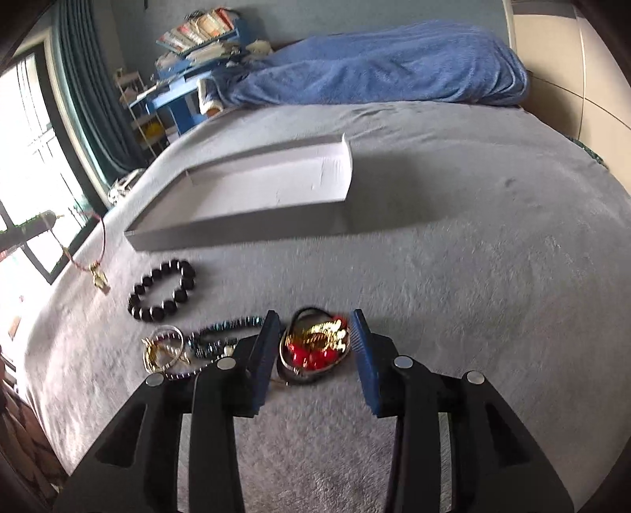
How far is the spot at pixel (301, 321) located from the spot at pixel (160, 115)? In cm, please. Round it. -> 241 cm
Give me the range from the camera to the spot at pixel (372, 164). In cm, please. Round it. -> 32 cm
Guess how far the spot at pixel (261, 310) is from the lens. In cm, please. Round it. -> 18 cm
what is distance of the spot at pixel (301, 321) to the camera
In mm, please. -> 168 mm
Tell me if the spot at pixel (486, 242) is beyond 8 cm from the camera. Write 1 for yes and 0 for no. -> 1
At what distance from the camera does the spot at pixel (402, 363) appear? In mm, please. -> 76 mm
